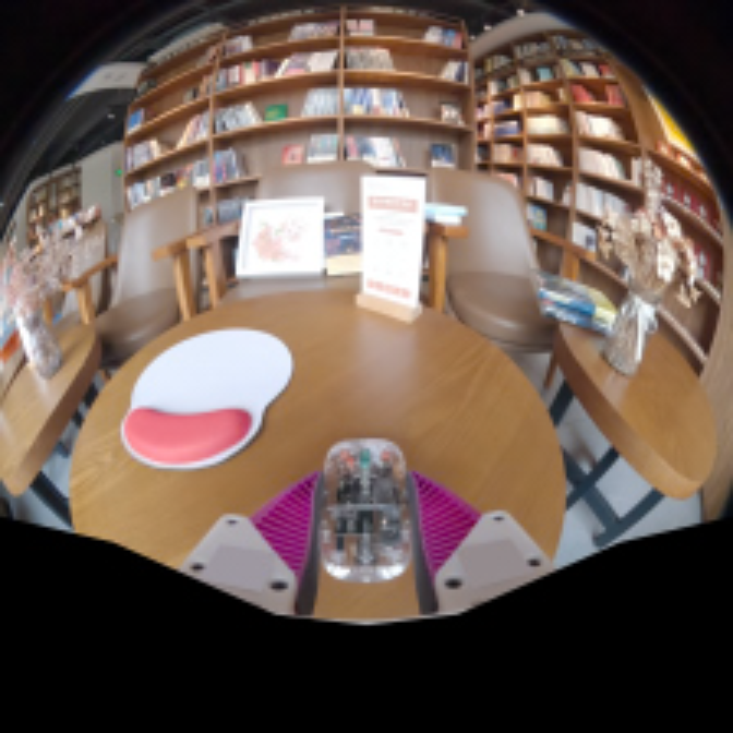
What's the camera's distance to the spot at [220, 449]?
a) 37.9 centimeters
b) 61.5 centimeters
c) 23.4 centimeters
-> c
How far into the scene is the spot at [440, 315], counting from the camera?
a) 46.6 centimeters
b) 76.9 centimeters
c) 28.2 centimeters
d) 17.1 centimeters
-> a
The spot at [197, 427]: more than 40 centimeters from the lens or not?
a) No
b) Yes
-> a
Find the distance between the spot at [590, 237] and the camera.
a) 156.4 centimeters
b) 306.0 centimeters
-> a
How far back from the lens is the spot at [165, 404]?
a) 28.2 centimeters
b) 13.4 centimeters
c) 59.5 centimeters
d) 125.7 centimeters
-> a
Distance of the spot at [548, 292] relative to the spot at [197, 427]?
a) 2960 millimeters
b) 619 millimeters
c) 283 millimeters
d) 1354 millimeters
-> b
